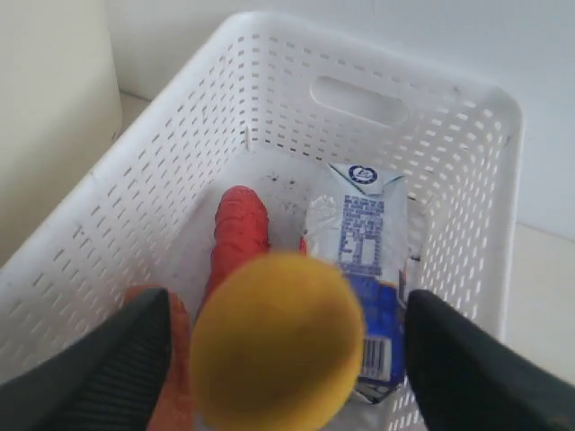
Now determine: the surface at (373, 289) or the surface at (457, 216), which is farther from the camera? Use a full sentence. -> Looking at the surface at (373, 289) and the surface at (457, 216), the one further back is the surface at (457, 216).
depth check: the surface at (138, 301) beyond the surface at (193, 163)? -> No
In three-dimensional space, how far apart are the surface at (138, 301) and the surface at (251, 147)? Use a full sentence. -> The Euclidean distance from the surface at (138, 301) to the surface at (251, 147) measures 18.6 cm.
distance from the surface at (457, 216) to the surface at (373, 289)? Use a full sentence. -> The segment joining the surface at (457, 216) and the surface at (373, 289) has a length of 6.6 cm.
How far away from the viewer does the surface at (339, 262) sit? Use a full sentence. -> The distance between the lens and the surface at (339, 262) is 18.9 cm.
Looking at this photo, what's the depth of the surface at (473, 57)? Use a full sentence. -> The camera depth at the surface at (473, 57) is 20.4 cm.
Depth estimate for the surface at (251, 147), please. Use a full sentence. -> From the viewpoint of this photo, the surface at (251, 147) is 28.2 cm away.
